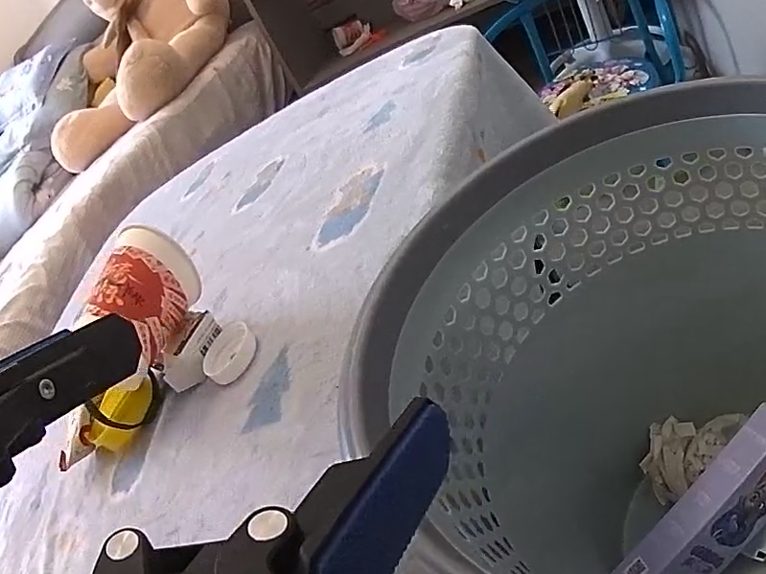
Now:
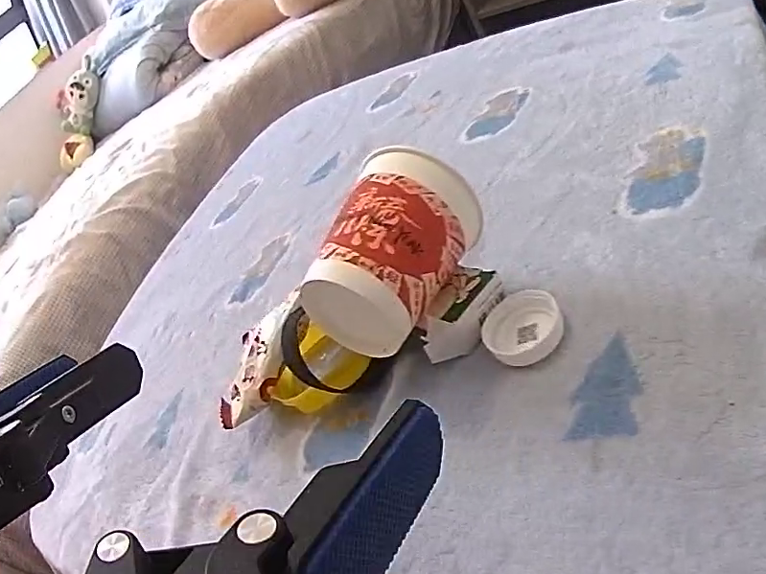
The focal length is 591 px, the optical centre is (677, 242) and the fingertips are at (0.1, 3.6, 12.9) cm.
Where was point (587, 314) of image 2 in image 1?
[271, 335]
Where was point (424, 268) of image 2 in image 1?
[147, 314]
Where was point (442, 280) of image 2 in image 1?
[169, 323]
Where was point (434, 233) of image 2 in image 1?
[153, 286]
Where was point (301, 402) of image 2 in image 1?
[106, 441]
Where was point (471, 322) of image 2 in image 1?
[193, 354]
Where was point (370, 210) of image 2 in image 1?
[109, 275]
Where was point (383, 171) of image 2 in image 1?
[121, 244]
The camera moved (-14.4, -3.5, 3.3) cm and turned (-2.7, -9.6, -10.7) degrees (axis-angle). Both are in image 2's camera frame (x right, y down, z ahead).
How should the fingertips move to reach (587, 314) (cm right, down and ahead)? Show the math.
Match in image 1: (271, 335)
Lens distortion: too large to triangulate
Depth by eye ≈ 28.0 cm
Right of the camera = (x - centre x) * depth / focal length = (587 - 677) * 28.0 / 591 = -4.3 cm
Down from the camera = (y - centre y) * depth / focal length = (314 - 242) * 28.0 / 591 = 3.4 cm
Offset = (right, down, depth) - fingertips = (-4.3, 3.4, 28.0) - (0.1, 3.6, 12.9) = (-4.4, -0.2, 15.1) cm
Would closing now pinch that exact spot? no
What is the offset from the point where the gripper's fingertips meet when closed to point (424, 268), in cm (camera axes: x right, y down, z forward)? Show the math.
Match in image 1: (147, 314)
Lens distortion: too large to triangulate
Depth by eye ≈ 23.9 cm
Right of the camera ≈ -10.9 cm
Down from the camera ≈ 1.1 cm
Offset = (right, down, depth) - fingertips = (-10.9, 1.1, 23.9) - (0.1, 3.6, 12.9) = (-11.0, -2.5, 11.0) cm
Would closing now pinch that exact spot? no
